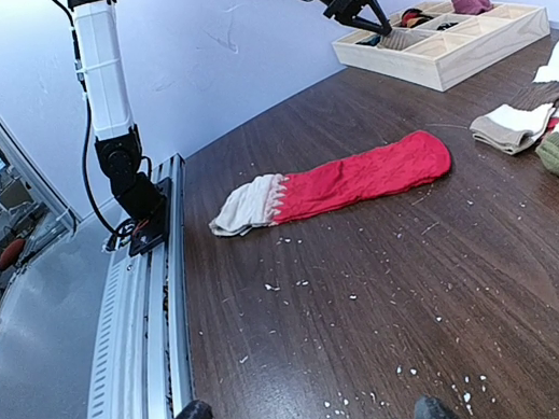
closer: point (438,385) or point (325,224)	Point (438,385)
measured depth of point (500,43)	17.2 inches
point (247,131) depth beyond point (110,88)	8.4 inches
